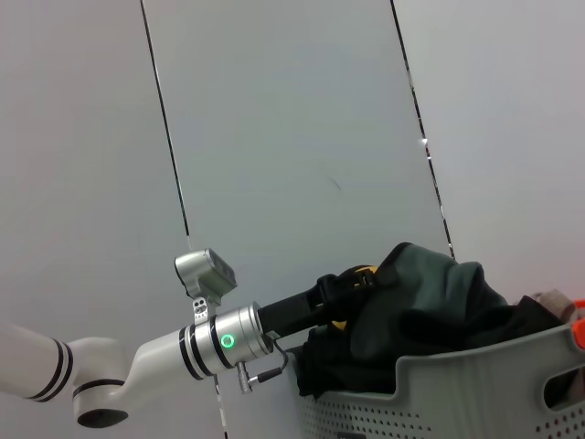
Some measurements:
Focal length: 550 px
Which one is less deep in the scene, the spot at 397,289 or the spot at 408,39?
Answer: the spot at 397,289
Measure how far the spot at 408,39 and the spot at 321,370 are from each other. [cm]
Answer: 56.6 cm
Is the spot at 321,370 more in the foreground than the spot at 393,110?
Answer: yes
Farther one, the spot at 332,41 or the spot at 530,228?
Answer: the spot at 332,41
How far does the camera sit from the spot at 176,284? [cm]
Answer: 76.2 cm
